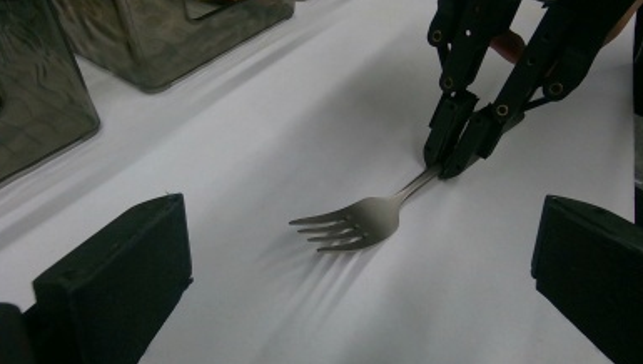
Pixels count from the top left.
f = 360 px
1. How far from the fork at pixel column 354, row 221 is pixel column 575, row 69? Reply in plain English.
The estimated distance from the fork at pixel column 354, row 221 to pixel column 575, row 69 is 10.7 centimetres.
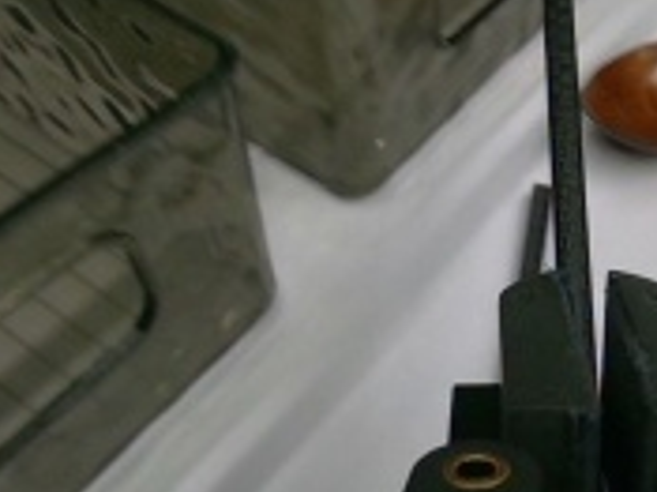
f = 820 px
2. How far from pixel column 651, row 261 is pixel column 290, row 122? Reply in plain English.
The estimated distance from pixel column 651, row 261 to pixel column 290, row 122 is 10.5 centimetres.
